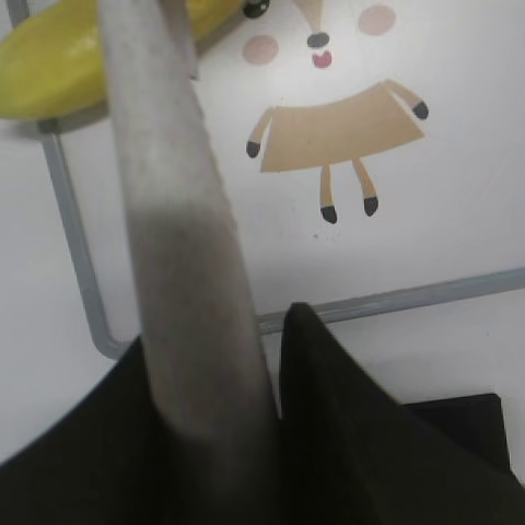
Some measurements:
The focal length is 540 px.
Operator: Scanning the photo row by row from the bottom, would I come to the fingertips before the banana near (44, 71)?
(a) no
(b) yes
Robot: b
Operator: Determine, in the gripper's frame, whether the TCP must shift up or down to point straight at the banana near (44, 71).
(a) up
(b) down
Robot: a
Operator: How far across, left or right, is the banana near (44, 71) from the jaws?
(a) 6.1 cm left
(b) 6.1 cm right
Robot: a
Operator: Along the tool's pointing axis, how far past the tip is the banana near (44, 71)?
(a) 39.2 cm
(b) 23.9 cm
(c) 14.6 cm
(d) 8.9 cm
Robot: d
